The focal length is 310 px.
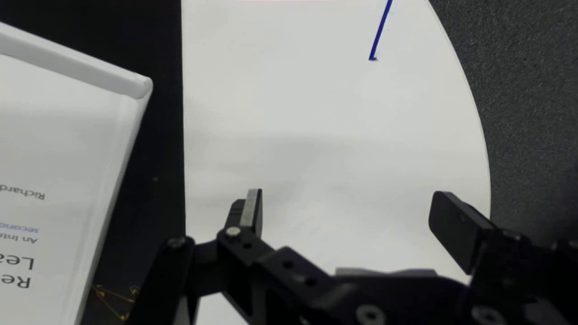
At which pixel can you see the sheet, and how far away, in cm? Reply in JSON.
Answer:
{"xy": [289, 126], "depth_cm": 22.5}

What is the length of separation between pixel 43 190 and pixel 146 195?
6.9 cm

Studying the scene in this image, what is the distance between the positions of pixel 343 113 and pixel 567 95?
1477 millimetres

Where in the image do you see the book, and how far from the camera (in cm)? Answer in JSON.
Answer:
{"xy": [54, 149], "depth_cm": 16.2}

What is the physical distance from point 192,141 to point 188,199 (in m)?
0.052

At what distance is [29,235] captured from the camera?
0.186 m

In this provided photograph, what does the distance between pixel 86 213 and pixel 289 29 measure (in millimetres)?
165

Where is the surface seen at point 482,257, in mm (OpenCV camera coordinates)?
(62, 30, 96)

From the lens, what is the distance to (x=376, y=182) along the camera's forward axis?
271mm

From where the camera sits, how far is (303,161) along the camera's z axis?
9.63 inches

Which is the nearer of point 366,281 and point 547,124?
point 366,281

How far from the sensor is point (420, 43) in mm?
207

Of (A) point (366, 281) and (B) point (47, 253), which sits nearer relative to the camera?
(A) point (366, 281)

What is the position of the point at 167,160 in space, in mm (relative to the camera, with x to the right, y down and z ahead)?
(-84, -1, 221)

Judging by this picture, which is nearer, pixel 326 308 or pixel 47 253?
pixel 326 308

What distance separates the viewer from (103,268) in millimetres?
265

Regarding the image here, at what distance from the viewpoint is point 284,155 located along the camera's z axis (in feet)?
0.781

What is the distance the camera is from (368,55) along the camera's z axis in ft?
0.675

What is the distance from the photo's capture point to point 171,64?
186 mm
